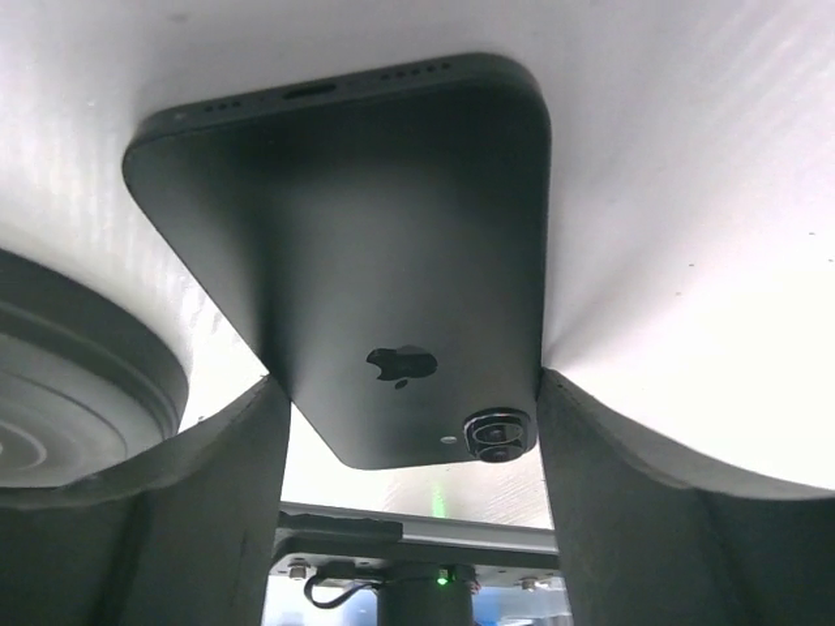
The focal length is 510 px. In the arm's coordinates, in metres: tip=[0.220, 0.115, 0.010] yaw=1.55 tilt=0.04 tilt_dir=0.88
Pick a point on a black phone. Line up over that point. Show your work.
Black phone: pixel (351, 235)
Where the gripper would land: (414, 379)
Gap right in the picture ≈ -0.010 m
Gap up in the picture ≈ 0.066 m
Picture right, in the arm's axes = (cos(yaw), sin(yaw)) = (cos(1.55), sin(1.55)) = (0.021, 1.000)
Picture up, in the arm's axes = (-sin(yaw), cos(yaw)) = (-1.000, 0.021)
Move = gap right × picture right + gap up × picture up = -0.010 × (0.021, 1.000) + 0.066 × (-1.000, 0.021) = (-0.066, -0.009) m
New position = tip + move = (0.220, 0.115) + (-0.066, -0.009) = (0.154, 0.106) m
Length of the move = √((-0.066)² + (-0.009)²) = 0.067 m
Lined up already (within 0.02 m)? 0.067 ≥ 0.02, so no
